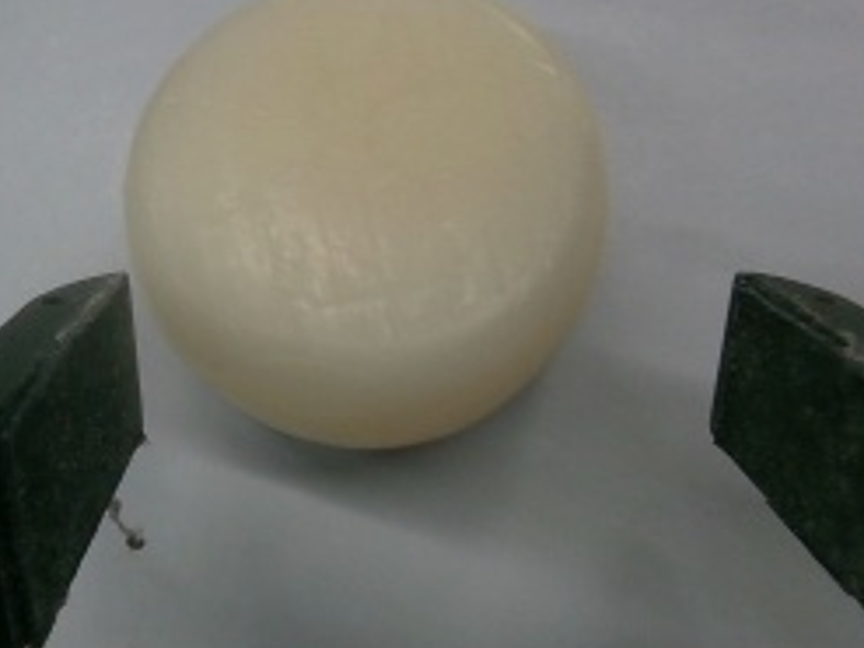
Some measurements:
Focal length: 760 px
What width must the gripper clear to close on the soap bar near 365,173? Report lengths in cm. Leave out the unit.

6

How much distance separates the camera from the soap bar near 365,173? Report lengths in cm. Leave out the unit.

9

